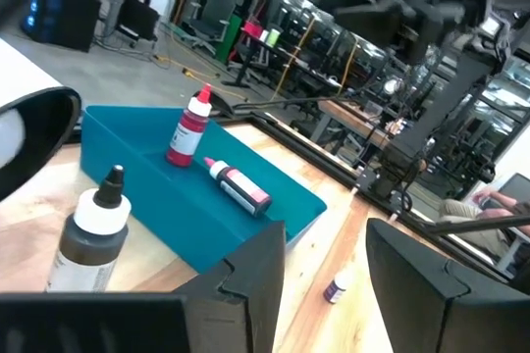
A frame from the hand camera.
At full length, the red bottle at (193, 122) measures close to 121 mm.
The distance between the lens and the black cap at (106, 199) is 179 mm.
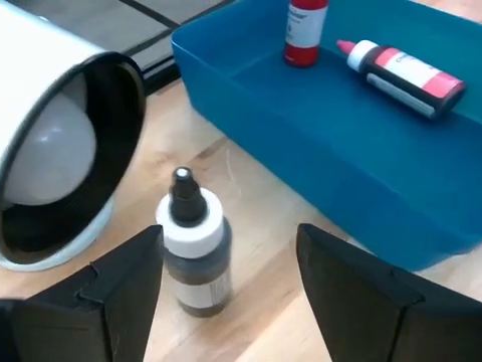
At full length, the small bottle at (414, 81) measures close to 119 mm.
The distance between the lens and the black cap at (188, 205) is 114 mm.
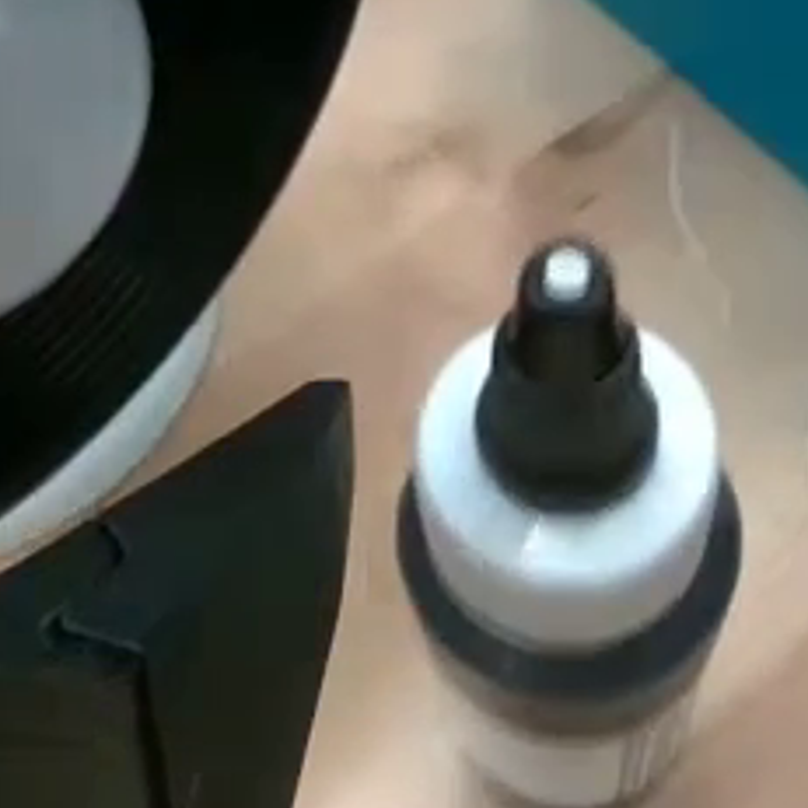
The distance between the lens and the black cap at (564, 407) is 80 mm.
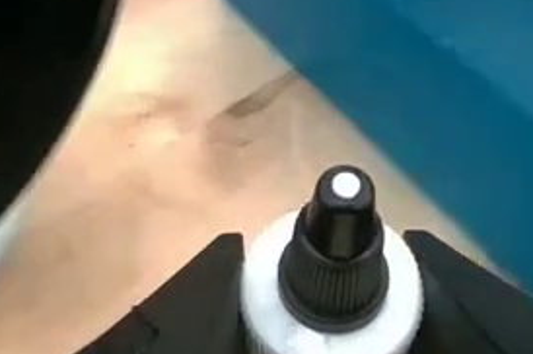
The distance between the lens and the black cap at (331, 273) is 79 mm.
